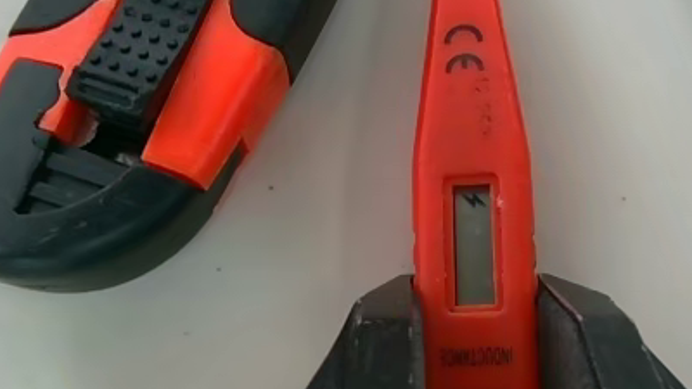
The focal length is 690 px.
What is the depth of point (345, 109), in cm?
10.6
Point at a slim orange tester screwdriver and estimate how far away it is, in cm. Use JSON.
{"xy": [467, 194], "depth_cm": 9.3}
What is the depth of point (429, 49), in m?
0.101
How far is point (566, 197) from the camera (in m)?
0.101
